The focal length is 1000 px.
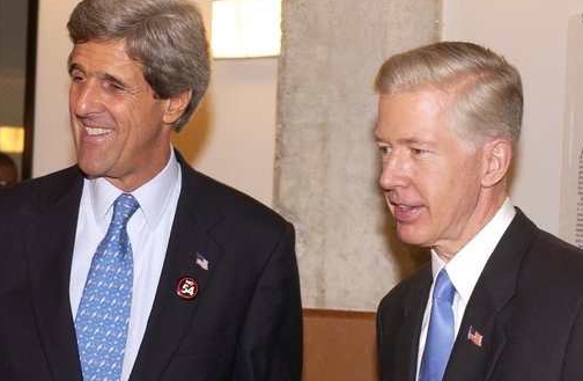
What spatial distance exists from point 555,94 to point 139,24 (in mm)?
1625

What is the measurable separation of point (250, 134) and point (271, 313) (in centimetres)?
237

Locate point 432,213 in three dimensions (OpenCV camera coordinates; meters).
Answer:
(0.33, 0.05, 2.32)

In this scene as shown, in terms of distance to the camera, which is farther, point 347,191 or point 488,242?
point 347,191

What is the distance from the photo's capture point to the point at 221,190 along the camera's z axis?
9.09 ft

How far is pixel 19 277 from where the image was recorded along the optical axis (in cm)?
252

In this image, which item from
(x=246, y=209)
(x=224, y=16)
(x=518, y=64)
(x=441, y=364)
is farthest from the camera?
(x=224, y=16)

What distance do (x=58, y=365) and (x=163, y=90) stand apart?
75 cm

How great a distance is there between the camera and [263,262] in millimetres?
2656

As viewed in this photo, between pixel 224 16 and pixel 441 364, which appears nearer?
pixel 441 364

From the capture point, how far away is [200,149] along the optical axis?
502 cm

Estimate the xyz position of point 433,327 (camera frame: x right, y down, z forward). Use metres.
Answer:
(0.33, 0.32, 2.36)

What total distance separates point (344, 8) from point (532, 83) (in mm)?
771

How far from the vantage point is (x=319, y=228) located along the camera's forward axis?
12.6 feet

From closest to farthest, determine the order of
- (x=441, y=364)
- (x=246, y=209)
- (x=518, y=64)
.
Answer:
(x=441, y=364) → (x=246, y=209) → (x=518, y=64)

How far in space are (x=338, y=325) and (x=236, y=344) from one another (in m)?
1.20

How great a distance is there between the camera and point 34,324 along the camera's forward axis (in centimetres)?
244

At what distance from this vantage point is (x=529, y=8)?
360cm

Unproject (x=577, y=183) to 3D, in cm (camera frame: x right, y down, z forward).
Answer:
(98, -2, 342)

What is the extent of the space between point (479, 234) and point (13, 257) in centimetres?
117

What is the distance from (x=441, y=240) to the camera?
237cm

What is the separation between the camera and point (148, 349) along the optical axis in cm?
244

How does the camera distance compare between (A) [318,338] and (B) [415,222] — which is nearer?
(B) [415,222]
